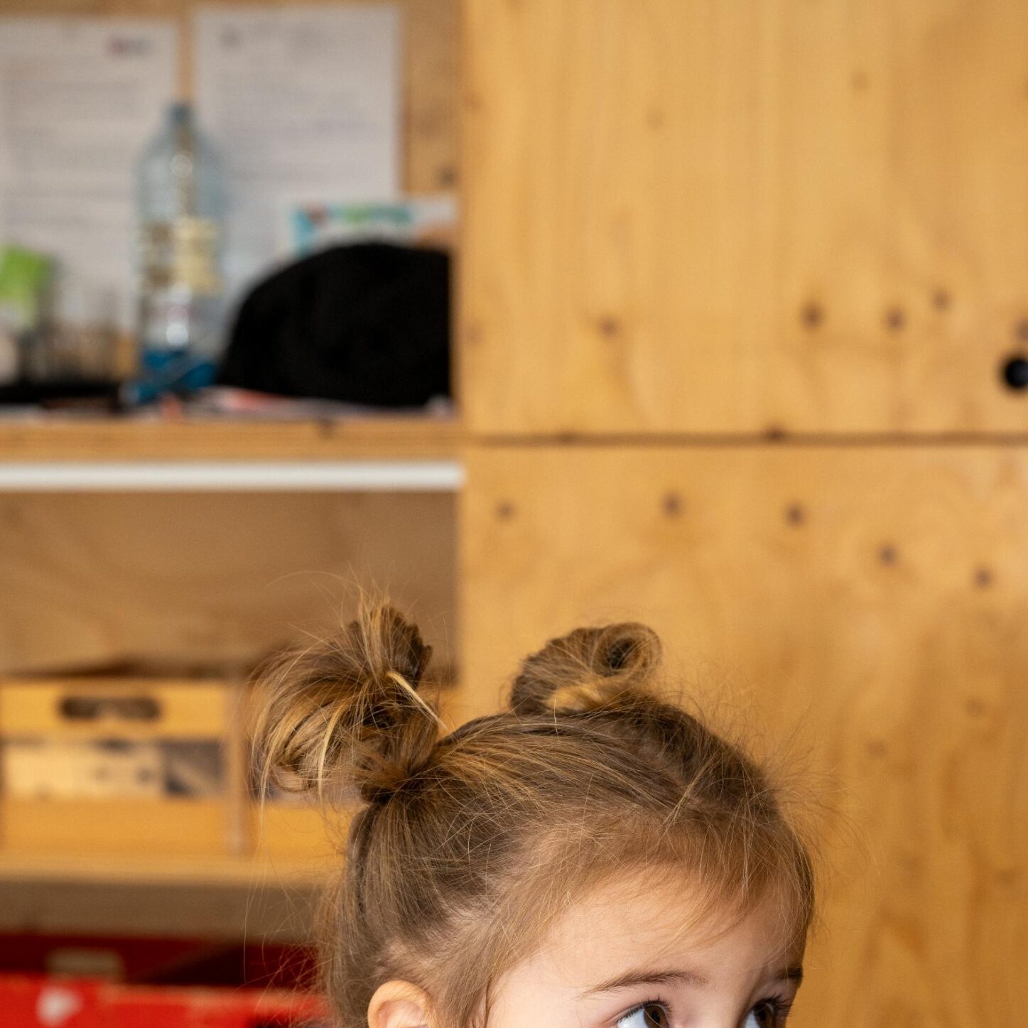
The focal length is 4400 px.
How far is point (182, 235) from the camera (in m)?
3.937
